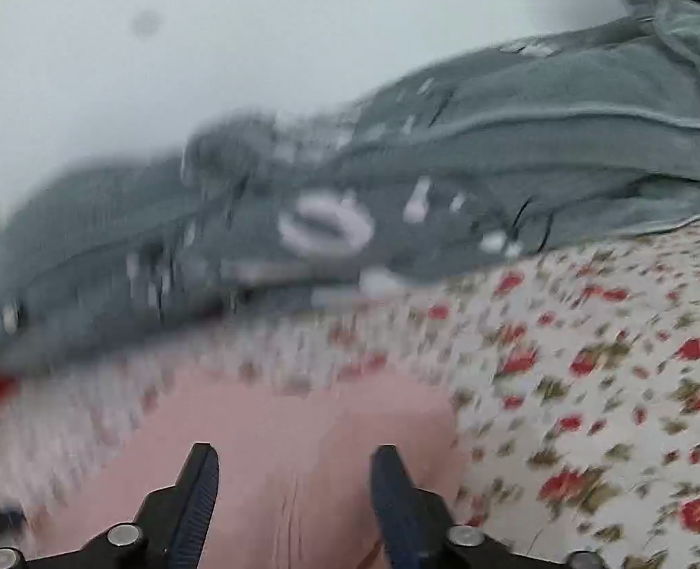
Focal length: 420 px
Estimate the camera's range to the spot at pixel (45, 416).

Approximately 466 mm

Could you tell me how far apart the spot at pixel (158, 300) and the spot at pixel (45, 416) really are?

Approximately 253 mm

How much distance separates the camera from the spot at pixel (227, 203)?

Approximately 482 mm

Estimate the camera's range to the spot at pixel (525, 341).

Approximately 280 mm

Quick sanity check: the spot at pixel (615, 224) more than 170 mm out from the camera? True or false?

True

Estimate the real-world distance between the spot at pixel (269, 265) and the spot at pixel (227, 203).

Approximately 108 mm

please estimate depth for the spot at pixel (301, 377)

Approximately 350 mm

How far into the scene is the spot at pixel (158, 300), counting from the camera?

Approximately 495 mm

